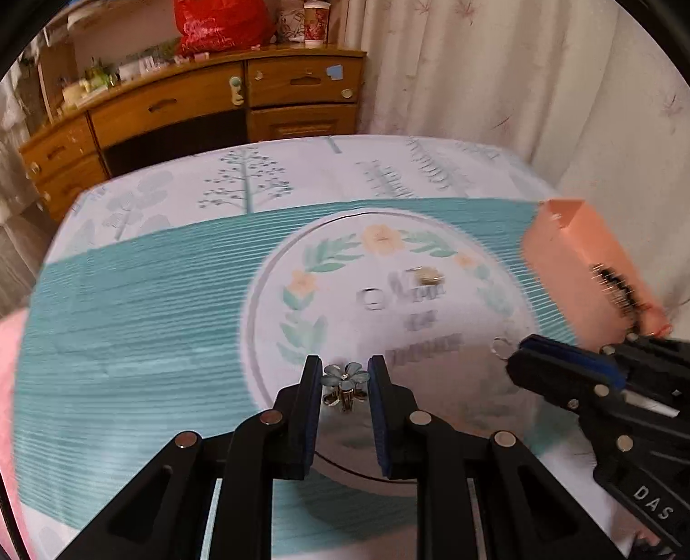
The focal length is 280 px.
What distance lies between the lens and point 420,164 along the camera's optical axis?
291 mm

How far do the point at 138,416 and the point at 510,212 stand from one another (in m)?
0.36

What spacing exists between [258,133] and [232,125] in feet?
0.28

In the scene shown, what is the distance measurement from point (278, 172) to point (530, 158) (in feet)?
1.42

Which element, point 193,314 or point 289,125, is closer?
point 193,314

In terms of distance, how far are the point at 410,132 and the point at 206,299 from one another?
0.59 metres

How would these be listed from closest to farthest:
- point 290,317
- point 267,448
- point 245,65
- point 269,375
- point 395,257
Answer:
point 267,448, point 269,375, point 290,317, point 395,257, point 245,65

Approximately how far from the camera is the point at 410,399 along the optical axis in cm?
8.7

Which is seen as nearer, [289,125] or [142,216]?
[142,216]

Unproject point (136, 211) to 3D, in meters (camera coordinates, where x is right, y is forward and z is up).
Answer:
(-0.201, 0.210, 0.069)

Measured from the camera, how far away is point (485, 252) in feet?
0.70

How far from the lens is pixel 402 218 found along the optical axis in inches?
8.84

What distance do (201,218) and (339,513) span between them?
0.742ft

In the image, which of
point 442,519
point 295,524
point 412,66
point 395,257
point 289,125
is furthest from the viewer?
point 289,125

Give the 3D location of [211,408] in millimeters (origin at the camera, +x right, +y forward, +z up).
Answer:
(-69, 122, -66)

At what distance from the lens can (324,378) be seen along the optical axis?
0.12 metres

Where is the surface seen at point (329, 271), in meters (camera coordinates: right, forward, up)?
(-0.010, 0.183, 0.006)

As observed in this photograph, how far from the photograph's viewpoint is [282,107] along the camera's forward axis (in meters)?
0.70

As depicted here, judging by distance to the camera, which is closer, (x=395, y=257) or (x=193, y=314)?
(x=193, y=314)

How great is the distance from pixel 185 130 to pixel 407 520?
3.065 ft

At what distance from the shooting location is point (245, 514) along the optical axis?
0.04 meters

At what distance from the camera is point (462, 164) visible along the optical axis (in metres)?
0.31

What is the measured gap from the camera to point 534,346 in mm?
104
